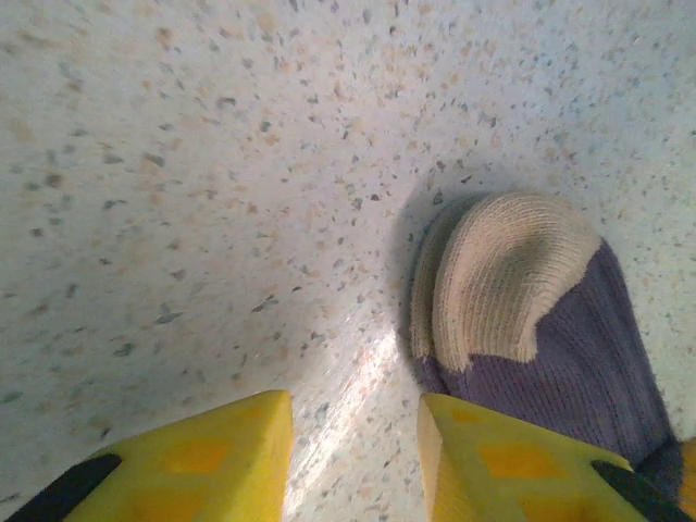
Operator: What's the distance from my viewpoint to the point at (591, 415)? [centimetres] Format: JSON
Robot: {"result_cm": 14.9}
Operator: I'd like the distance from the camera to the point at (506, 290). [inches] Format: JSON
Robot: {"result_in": 5.3}
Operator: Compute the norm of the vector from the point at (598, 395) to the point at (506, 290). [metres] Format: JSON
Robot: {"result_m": 0.058}
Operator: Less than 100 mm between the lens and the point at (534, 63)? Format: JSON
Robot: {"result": false}
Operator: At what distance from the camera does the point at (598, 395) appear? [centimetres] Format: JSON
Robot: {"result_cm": 15.1}
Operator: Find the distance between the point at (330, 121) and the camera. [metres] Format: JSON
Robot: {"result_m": 0.113}
